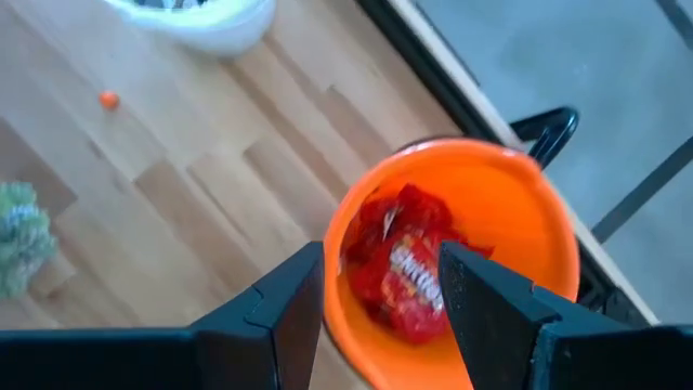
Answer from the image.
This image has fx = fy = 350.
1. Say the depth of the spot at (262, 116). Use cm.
About 33.7 centimetres.
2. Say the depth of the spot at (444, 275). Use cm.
About 10.1 centimetres.
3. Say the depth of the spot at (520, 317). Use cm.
About 6.3 centimetres.
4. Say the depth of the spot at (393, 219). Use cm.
About 28.3 centimetres.
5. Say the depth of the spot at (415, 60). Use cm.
About 34.3 centimetres.
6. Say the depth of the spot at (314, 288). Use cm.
About 8.7 centimetres.
